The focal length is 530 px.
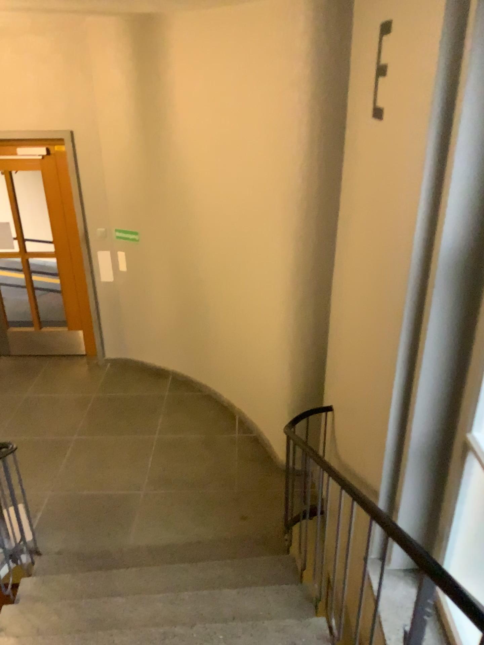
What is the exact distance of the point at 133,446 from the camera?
4621 mm

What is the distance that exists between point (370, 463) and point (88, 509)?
7.71 feet

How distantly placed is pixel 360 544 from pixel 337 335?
1.35 metres

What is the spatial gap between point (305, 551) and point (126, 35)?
426cm

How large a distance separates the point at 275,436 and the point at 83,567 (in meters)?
1.75

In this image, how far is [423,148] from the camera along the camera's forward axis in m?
1.78

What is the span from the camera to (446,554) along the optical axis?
229 centimetres

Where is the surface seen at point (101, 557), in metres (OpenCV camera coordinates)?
(-0.88, 1.52, 3.35)

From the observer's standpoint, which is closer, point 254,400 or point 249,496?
point 249,496

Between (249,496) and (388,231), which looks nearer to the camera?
(388,231)

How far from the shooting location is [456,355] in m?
2.07

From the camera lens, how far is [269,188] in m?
3.73

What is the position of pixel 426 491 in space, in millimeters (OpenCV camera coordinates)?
(819, 778, 2354)

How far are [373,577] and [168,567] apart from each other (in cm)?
133

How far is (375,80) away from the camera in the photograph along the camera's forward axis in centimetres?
236

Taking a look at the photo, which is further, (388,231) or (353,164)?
(353,164)

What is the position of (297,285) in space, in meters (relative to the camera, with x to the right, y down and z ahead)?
(0.38, -0.21, 3.62)

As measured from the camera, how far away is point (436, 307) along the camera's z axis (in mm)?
2004

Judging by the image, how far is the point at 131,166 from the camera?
4.95 m

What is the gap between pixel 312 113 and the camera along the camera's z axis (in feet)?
10.4

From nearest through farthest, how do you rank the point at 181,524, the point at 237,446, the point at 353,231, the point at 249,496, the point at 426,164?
the point at 426,164
the point at 353,231
the point at 181,524
the point at 249,496
the point at 237,446

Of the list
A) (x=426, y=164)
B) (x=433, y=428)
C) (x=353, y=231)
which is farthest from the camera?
(x=353, y=231)

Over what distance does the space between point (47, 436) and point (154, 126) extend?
289cm
